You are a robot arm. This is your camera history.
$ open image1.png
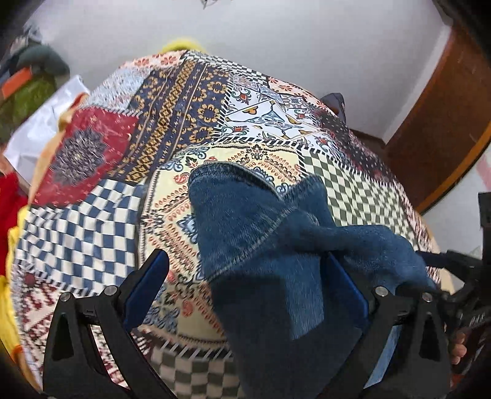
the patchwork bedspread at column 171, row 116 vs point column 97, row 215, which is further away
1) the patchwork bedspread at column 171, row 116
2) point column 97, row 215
1
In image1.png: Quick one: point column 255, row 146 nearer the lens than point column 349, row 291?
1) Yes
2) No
2
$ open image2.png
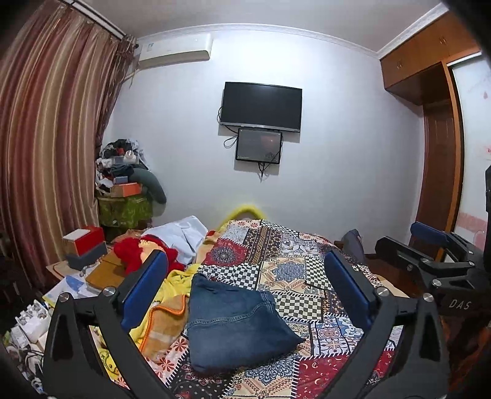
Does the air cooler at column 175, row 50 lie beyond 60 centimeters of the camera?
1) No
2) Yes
2
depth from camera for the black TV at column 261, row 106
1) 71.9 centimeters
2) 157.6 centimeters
2
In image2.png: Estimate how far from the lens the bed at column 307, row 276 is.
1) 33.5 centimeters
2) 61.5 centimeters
2
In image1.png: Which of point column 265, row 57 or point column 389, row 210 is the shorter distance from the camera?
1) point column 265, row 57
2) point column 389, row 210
2
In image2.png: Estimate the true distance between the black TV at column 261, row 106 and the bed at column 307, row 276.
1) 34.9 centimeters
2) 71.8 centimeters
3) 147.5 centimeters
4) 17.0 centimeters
3
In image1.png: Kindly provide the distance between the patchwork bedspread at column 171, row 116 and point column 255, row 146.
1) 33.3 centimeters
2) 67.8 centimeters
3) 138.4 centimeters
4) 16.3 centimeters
4
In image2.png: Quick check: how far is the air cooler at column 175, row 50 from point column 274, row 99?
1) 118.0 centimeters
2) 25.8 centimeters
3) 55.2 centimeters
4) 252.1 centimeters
1
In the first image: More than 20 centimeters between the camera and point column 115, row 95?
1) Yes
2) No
1
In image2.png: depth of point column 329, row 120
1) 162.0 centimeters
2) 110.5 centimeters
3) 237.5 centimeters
1
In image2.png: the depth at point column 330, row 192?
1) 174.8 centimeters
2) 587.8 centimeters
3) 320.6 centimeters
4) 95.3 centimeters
1
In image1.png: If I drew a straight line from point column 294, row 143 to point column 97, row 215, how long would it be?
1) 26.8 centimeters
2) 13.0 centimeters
1
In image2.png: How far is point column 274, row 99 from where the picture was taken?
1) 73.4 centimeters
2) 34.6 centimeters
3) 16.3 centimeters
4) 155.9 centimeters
4
